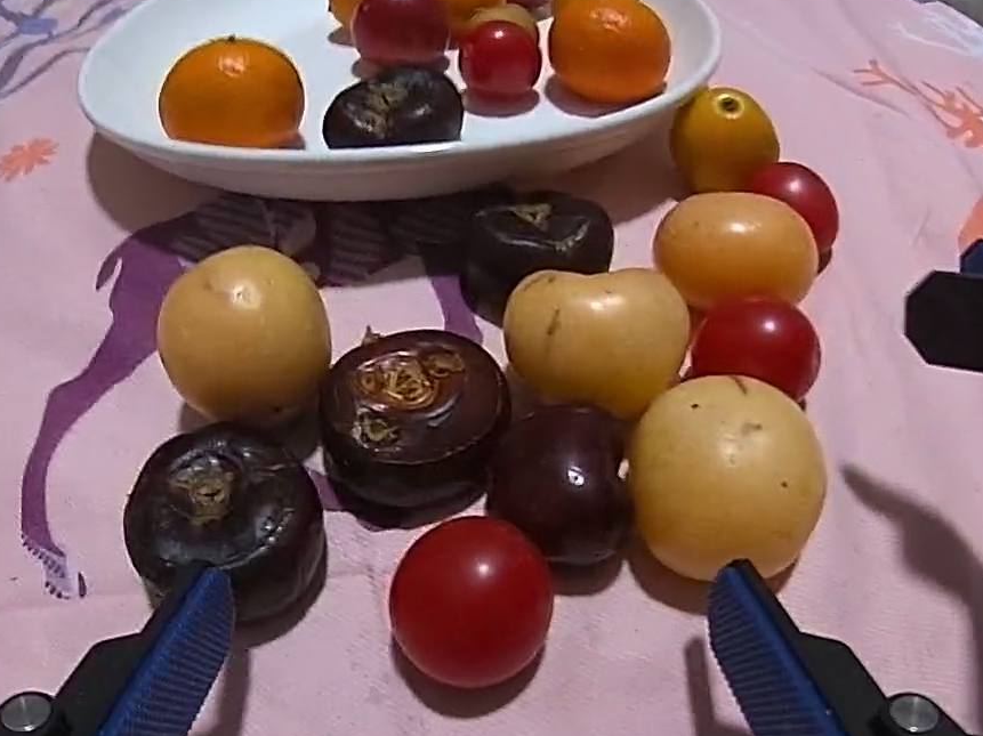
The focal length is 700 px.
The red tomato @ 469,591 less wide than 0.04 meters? Yep
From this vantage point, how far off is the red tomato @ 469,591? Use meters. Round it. The scene depth at the red tomato @ 469,591 is 0.11 meters.
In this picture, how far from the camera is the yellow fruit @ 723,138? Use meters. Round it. In camera coordinates, the yellow fruit @ 723,138 has a depth of 0.20 meters.
